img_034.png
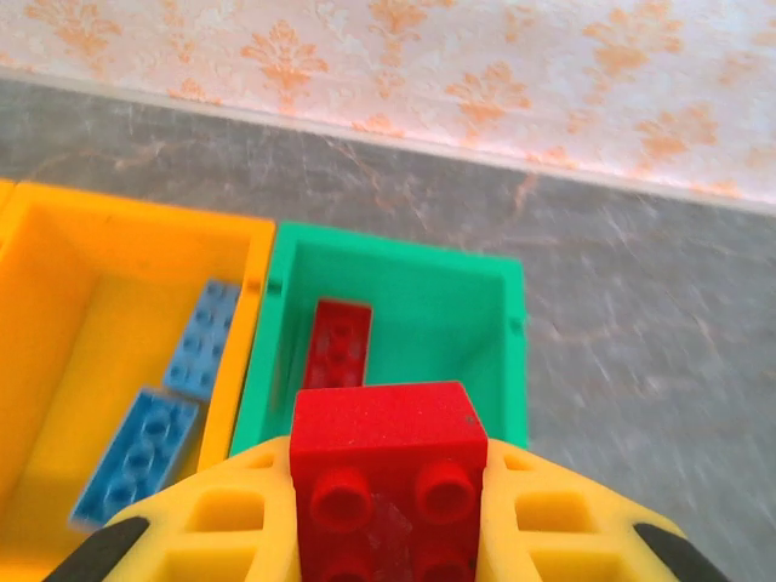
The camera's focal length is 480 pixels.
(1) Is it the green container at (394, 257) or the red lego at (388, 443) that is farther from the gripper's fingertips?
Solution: the green container
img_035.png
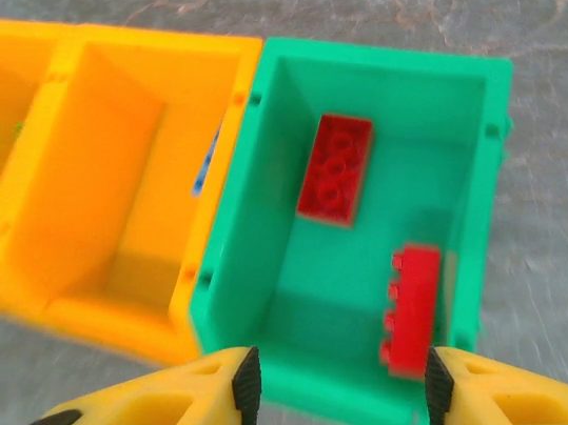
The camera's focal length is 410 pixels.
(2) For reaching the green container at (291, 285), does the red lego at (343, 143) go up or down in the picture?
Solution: down
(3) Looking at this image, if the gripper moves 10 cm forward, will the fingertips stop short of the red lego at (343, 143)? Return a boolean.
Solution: true
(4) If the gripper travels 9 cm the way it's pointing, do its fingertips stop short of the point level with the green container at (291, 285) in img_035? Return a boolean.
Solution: true
